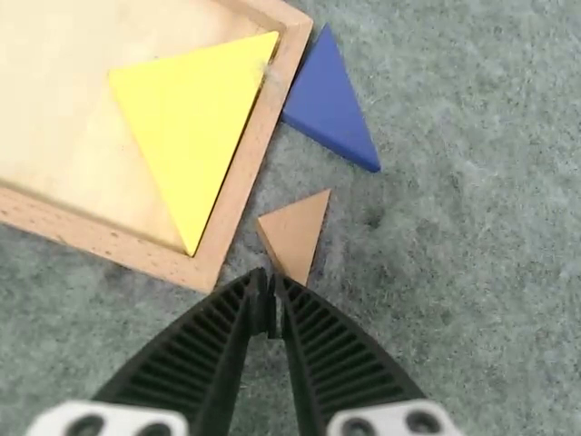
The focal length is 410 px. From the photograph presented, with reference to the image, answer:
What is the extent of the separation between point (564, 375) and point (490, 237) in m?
0.074

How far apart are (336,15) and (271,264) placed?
0.119 metres

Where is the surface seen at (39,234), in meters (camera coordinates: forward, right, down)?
(0.133, -0.084, 0.005)

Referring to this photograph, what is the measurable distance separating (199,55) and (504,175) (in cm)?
15.4

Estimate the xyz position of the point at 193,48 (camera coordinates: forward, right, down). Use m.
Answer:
(0.161, -0.041, -0.066)

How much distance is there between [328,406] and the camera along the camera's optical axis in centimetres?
8.0

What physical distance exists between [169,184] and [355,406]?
9.8 centimetres

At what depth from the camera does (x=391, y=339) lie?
168 mm

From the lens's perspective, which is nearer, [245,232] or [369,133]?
[245,232]

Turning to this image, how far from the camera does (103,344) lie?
0.439 feet

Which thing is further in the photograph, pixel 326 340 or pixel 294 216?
pixel 294 216

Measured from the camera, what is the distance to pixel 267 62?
0.543 ft

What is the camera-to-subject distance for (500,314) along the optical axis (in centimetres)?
18.9

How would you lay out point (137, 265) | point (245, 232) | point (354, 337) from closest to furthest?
point (354, 337), point (137, 265), point (245, 232)

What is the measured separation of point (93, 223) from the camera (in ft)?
0.437

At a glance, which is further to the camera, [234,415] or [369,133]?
[369,133]

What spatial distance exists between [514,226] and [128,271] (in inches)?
6.89

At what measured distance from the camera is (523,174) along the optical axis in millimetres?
210

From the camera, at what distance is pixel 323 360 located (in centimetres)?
9.3

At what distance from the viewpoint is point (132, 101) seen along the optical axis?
5.69 inches

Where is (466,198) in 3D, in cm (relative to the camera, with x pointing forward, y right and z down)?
(19.4, 7.9, -0.9)

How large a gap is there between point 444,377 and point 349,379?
0.103m

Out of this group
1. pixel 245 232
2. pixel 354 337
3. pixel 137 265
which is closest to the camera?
pixel 354 337
